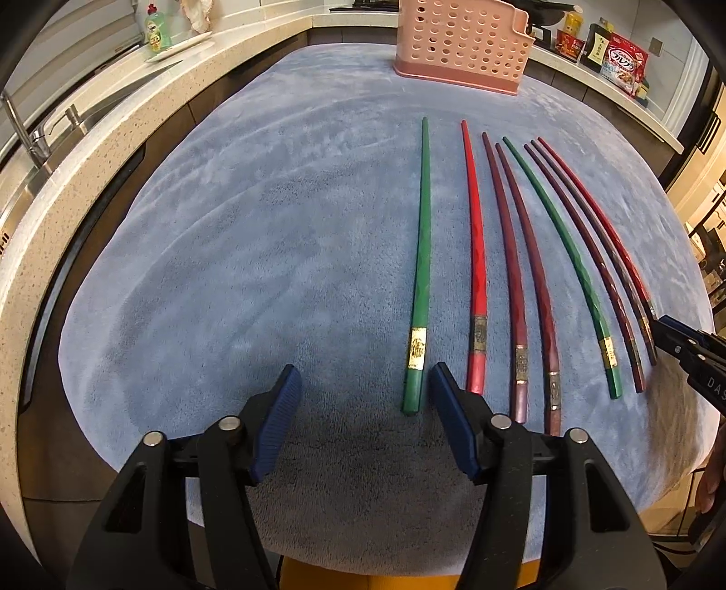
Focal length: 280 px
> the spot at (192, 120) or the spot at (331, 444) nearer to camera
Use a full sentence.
Comparing the spot at (192, 120) with the spot at (331, 444), the nearer to the camera is the spot at (331, 444).
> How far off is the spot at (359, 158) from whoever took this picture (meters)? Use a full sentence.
Relative to the camera, the spot at (359, 158) sits at a depth of 0.188 m.
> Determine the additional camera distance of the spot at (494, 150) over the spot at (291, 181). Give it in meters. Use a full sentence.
The spot at (494, 150) is more remote from the camera than the spot at (291, 181) by 0.030 m.
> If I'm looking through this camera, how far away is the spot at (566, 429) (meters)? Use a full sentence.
The photo places the spot at (566, 429) at a depth of 0.107 m.
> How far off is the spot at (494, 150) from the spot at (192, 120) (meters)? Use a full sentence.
The spot at (494, 150) lies at a distance from the spot at (192, 120) of about 0.378 m.
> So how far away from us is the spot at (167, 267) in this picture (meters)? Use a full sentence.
The spot at (167, 267) is at a depth of 0.143 m.
